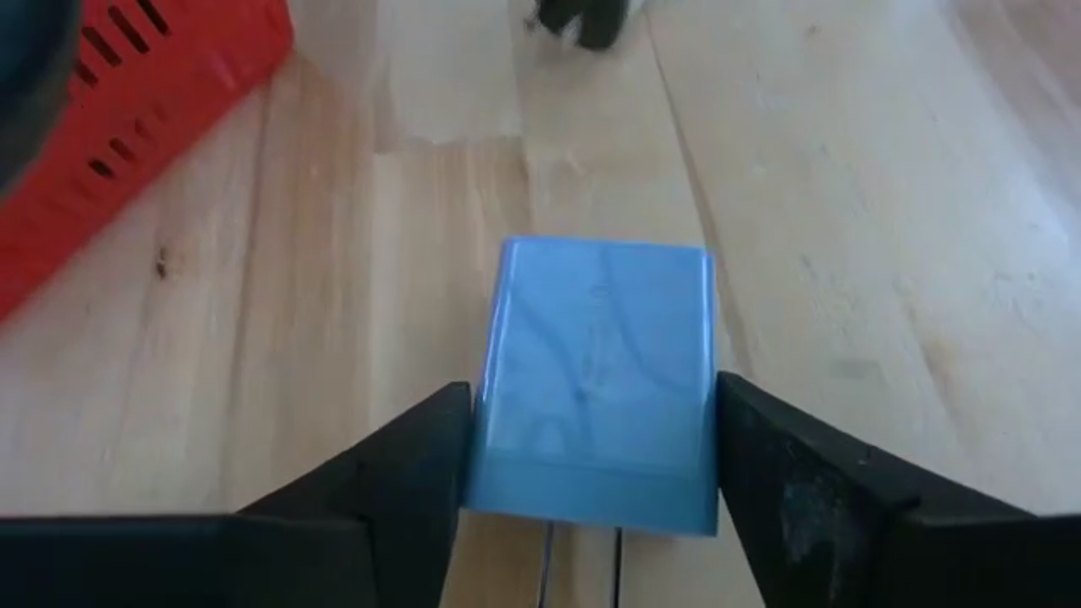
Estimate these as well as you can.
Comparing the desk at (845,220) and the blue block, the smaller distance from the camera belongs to the blue block.
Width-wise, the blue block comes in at 0.043 m.
